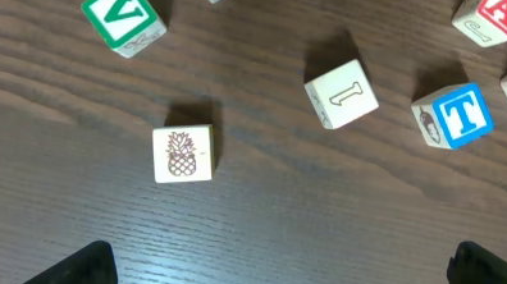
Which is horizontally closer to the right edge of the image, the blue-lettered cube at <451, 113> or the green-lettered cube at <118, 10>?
the blue-lettered cube
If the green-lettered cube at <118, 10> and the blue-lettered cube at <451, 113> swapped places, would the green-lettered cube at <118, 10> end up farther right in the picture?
yes
